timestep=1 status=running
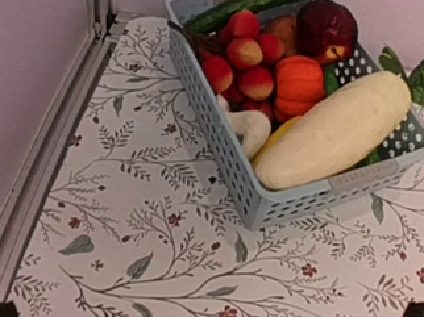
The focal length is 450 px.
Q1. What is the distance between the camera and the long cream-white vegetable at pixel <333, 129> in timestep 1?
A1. 380 mm

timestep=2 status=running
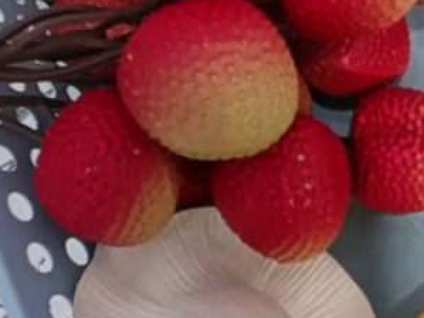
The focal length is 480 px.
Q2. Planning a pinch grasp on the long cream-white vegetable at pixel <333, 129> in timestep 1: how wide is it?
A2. 64 mm

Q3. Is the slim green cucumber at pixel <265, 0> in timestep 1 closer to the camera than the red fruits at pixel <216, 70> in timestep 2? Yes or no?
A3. No

